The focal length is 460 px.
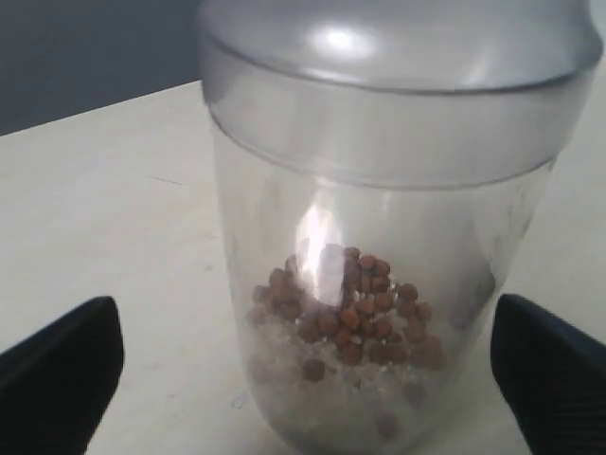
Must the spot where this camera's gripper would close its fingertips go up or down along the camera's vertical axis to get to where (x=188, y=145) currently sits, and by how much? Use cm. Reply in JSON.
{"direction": "up", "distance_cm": 7.7}

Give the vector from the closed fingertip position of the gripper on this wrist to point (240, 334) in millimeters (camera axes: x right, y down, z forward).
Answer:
(-29, 25, 90)

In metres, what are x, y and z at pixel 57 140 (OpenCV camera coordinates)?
(-0.178, -0.048, 0.343)

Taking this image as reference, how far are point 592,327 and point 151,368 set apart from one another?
0.660ft

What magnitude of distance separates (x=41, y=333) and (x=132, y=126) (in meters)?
0.295

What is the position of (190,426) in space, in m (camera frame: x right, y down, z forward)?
(-0.041, 0.081, 0.174)

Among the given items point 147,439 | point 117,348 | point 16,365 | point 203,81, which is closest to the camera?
point 16,365

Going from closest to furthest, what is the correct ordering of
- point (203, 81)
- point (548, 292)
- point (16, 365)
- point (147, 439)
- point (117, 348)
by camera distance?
point (16, 365)
point (117, 348)
point (147, 439)
point (548, 292)
point (203, 81)

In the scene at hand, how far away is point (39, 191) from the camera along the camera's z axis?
290 mm

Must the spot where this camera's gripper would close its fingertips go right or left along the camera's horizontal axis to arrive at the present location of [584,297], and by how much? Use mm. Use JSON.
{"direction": "right", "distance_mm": 142}

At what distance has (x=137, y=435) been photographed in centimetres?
17.1

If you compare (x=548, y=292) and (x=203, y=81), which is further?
(x=203, y=81)

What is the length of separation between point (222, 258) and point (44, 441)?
0.533 feet

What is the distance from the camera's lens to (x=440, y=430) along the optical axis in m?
0.177

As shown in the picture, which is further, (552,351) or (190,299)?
(190,299)

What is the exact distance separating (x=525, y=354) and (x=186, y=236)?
7.73 inches

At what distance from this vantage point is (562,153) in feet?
1.195

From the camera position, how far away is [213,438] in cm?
17.1

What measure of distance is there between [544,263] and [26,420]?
0.254 m

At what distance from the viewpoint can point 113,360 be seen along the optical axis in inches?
4.51

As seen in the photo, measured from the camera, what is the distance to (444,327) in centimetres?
21.9

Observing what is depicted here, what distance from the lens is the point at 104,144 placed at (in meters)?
0.343

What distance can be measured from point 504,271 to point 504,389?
0.490 ft

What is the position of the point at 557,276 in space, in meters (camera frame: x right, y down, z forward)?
(0.136, 0.037, 0.250)

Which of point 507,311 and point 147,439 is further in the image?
point 147,439

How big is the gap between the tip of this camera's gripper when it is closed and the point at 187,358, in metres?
0.098

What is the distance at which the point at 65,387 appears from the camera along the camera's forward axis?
0.095 meters
